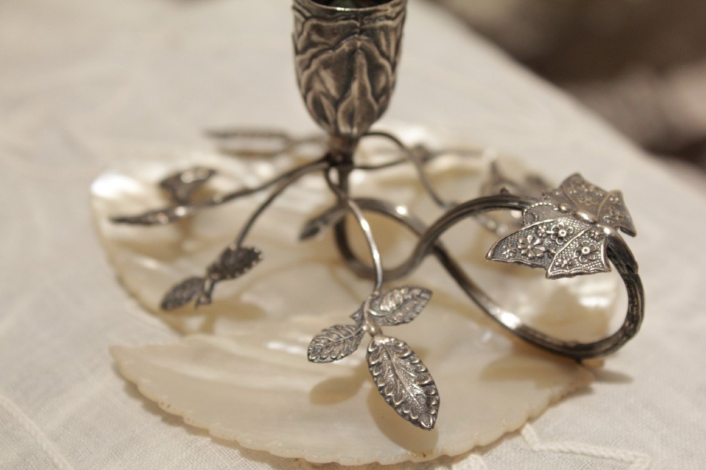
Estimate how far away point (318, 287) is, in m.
0.26
